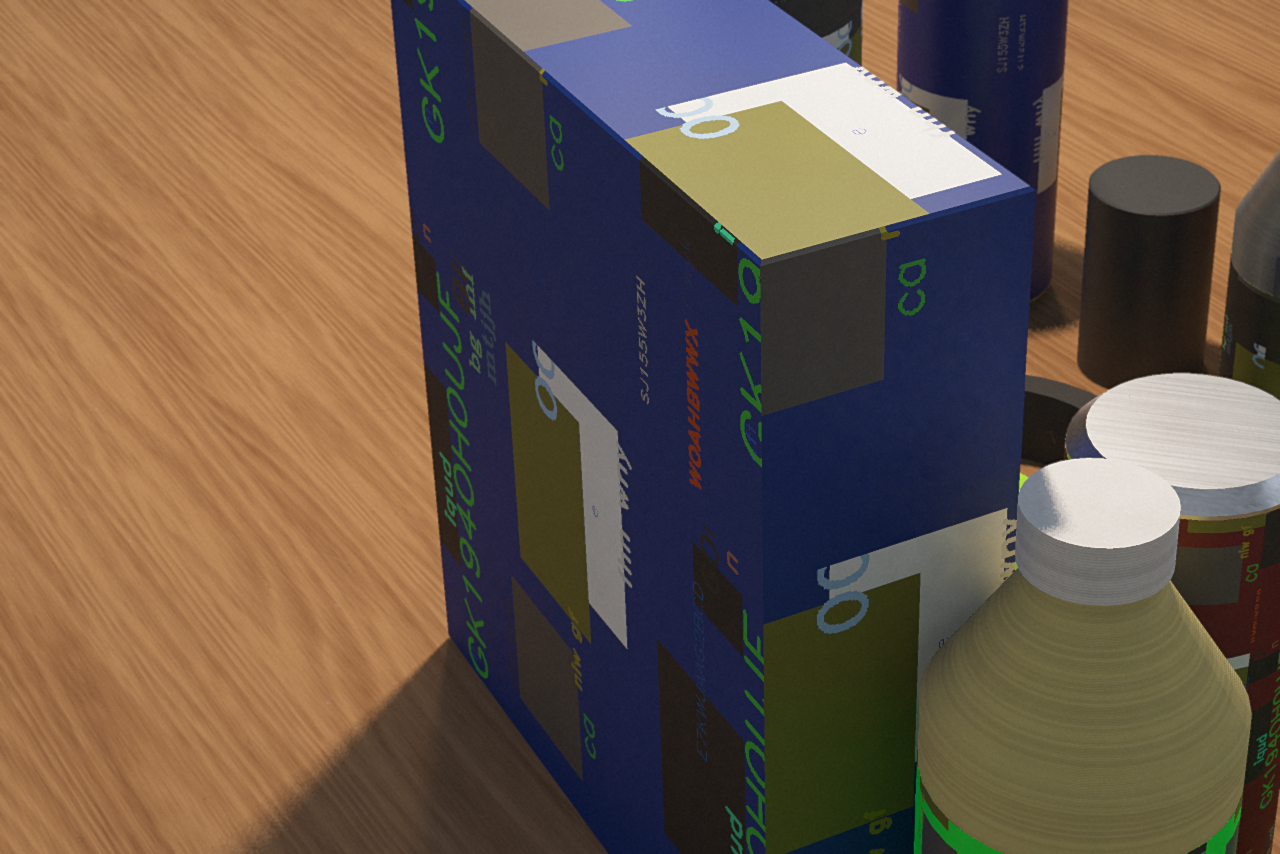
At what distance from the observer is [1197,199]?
0.776 meters

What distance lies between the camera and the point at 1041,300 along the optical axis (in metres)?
0.856

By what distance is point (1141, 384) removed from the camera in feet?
1.825

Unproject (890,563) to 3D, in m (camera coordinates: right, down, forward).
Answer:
(0.050, 0.027, 0.512)

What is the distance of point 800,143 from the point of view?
50.1cm

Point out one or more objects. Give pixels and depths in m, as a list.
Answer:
- bottle [1083, 690]: 0.480 m

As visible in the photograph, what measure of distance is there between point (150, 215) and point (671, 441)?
0.453 metres

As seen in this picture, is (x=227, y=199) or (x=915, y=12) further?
(x=227, y=199)

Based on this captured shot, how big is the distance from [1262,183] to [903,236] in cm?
26.3

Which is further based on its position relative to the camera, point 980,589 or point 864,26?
point 864,26

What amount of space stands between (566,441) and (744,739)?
0.287 feet

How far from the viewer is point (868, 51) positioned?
1.028m

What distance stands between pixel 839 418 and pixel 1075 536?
50mm

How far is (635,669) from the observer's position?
0.579 m

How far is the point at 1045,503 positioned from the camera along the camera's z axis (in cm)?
48.2

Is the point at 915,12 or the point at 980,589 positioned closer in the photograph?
the point at 980,589

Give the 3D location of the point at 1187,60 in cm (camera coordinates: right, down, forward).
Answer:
(21.5, -14.4, 101.1)

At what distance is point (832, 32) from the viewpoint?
2.337 feet
